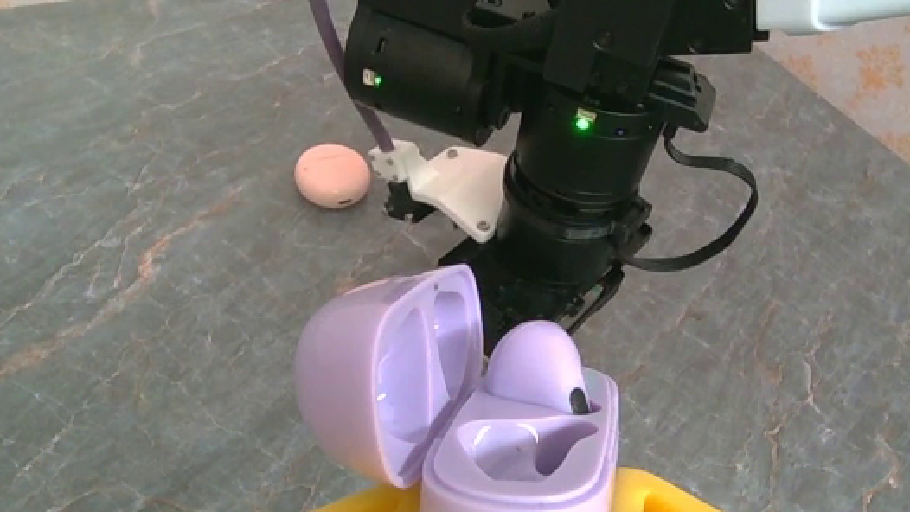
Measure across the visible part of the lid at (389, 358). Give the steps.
Actual span: about 2.8 cm
Edge pixels: (329, 454), (446, 268)
Span in the image = sqrt((446 - 329)^2 + (454 - 268)^2) = 220 px
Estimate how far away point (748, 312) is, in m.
0.485
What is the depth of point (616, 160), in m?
0.262
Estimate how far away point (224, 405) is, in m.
0.352
